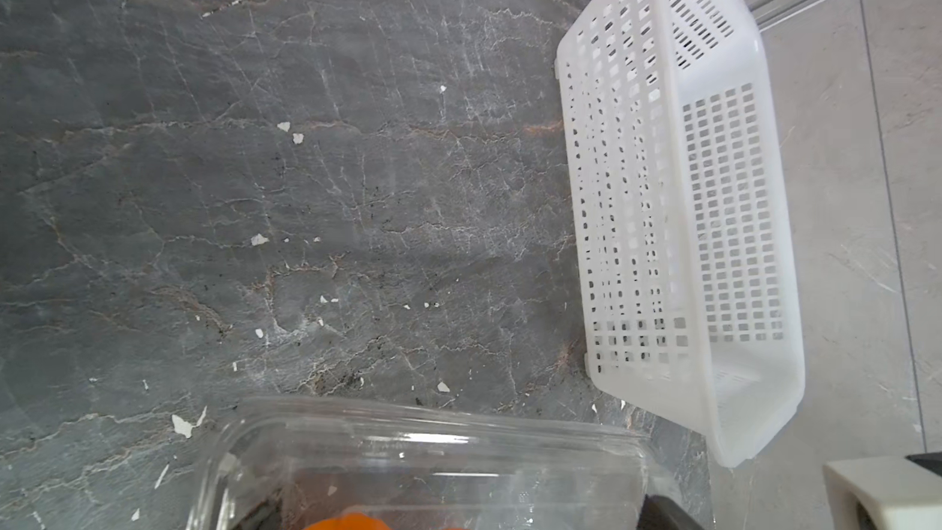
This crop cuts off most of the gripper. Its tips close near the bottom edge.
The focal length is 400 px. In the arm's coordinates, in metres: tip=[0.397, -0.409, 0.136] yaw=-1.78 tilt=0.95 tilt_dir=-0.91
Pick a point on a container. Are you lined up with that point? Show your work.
Container: pixel (496, 472)
Where the gripper would land, going straight down: (294, 464)
Error right in the image ≈ 0.127 m
Error up in the image ≈ -0.019 m
Image right, in the arm's axes = (cos(yaw), sin(yaw)) = (cos(-1.78), sin(-1.78)) = (-0.208, -0.978)
Image up, in the arm's axes = (-sin(yaw), cos(yaw)) = (0.978, -0.208)
Move = error right × image right + error up × image up = 0.127 × (-0.208, -0.978) + (-0.019) × (0.978, -0.208) = (-0.045, -0.120) m
Goal = tip + move = (0.397, -0.409) + (-0.045, -0.120) = (0.352, -0.529) m
Distance to move = √((-0.045)² + (-0.120)²) = 0.128 m
Lined up (within 0.02 m)? 0.128 ≥ 0.02, so no
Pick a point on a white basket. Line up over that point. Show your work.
White basket: pixel (661, 62)
Where the gripper would land, going straight down: (294, 464)
Error right in the image ≈ 0.158 m
Error up in the image ≈ 0.206 m
Image right, in the arm's axes = (cos(yaw), sin(yaw)) = (cos(-1.78), sin(-1.78)) = (-0.208, -0.978)
Image up, in the arm's axes = (-sin(yaw), cos(yaw)) = (0.978, -0.208)
Move = error right × image right + error up × image up = 0.158 × (-0.208, -0.978) + 0.206 × (0.978, -0.208) = (0.169, -0.197) m
Goal = tip + move = (0.397, -0.409) + (0.169, -0.197) = (0.566, -0.606) m
Distance to move = √(0.169² + (-0.197)²) = 0.260 m
Lined up to begin with (within 0.02 m)? 0.260 ≥ 0.02, so no
